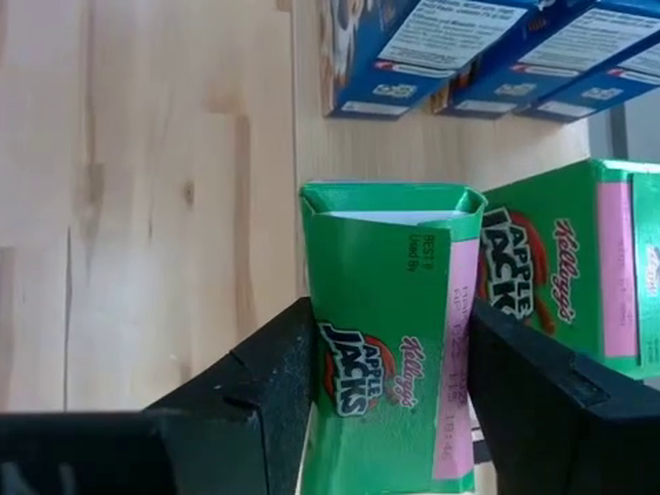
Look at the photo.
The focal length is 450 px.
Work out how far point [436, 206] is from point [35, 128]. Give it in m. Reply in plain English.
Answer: Looks like 0.353 m.
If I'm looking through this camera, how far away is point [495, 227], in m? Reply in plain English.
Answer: Approximately 0.186 m.
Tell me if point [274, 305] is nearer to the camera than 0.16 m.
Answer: No
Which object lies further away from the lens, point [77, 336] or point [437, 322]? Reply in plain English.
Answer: Point [77, 336] is farther.
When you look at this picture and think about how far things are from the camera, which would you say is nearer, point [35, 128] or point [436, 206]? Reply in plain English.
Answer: Point [436, 206] is in front.
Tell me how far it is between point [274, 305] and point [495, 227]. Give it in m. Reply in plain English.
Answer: Somewhere around 0.228 m.
